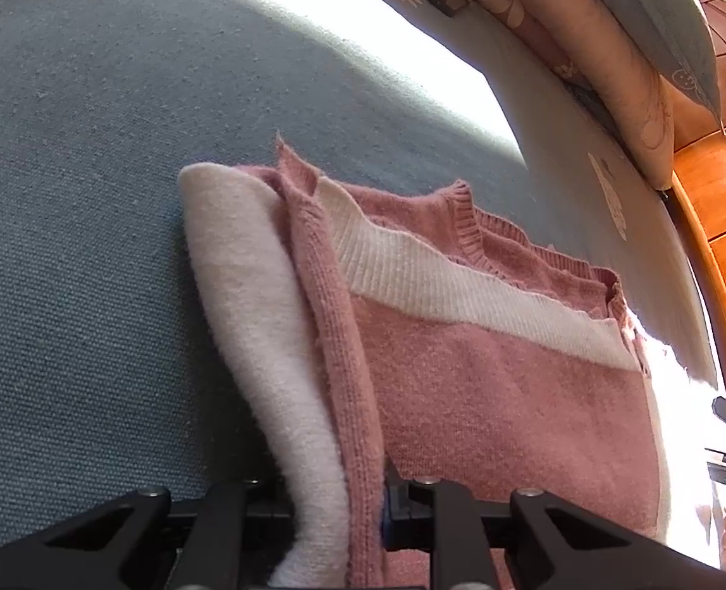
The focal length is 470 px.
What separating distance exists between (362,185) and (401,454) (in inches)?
4.91

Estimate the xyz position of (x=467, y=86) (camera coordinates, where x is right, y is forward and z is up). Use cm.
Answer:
(9.1, 37.6, 18.3)

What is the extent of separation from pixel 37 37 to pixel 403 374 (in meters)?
0.203

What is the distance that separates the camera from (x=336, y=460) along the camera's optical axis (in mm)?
111

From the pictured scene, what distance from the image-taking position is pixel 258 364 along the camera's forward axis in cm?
11.8

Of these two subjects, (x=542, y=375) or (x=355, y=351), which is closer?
(x=355, y=351)

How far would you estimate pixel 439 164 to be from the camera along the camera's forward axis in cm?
27.8

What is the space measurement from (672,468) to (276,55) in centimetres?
41.3

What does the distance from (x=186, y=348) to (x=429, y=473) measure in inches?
3.70

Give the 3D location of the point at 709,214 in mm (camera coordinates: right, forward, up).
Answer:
(815, 878, 214)

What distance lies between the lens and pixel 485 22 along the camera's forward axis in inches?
22.51

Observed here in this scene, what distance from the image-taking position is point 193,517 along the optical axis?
8.6 centimetres

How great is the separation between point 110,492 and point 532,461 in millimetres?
167

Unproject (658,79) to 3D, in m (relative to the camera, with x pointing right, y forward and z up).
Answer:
(0.600, 0.749, 0.452)

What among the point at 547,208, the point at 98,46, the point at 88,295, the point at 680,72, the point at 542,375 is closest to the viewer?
the point at 88,295

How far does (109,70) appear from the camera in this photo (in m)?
0.153

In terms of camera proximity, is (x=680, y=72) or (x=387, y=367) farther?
(x=680, y=72)

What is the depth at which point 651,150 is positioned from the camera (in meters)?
0.797

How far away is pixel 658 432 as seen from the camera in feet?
1.007

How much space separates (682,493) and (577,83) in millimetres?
710

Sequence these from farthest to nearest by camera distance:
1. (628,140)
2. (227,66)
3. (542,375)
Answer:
(628,140) → (542,375) → (227,66)

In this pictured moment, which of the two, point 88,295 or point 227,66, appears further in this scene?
point 227,66

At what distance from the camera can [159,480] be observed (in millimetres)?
111
